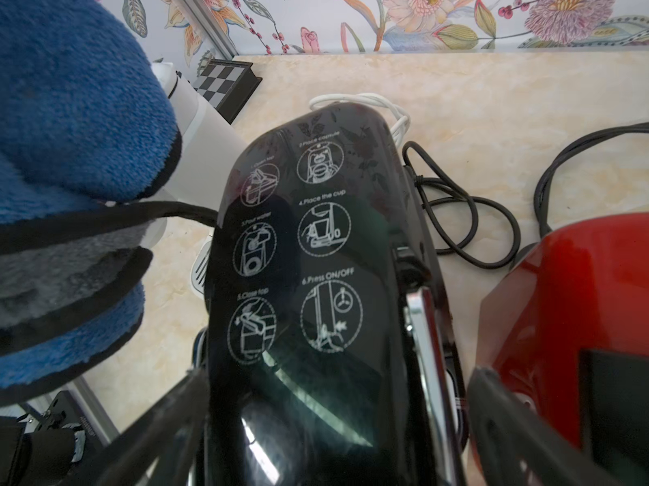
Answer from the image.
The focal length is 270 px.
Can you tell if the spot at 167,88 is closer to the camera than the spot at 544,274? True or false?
false
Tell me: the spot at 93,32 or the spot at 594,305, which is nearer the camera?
The nearer one is the spot at 93,32.
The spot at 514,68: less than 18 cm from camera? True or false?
false
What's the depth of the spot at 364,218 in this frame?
It's 10.2 cm away.
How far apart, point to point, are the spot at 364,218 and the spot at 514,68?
43.2 cm or so.
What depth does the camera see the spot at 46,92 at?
I'd say 7.9 cm.
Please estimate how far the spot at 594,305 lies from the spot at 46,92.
About 20.0 cm, straight-line.
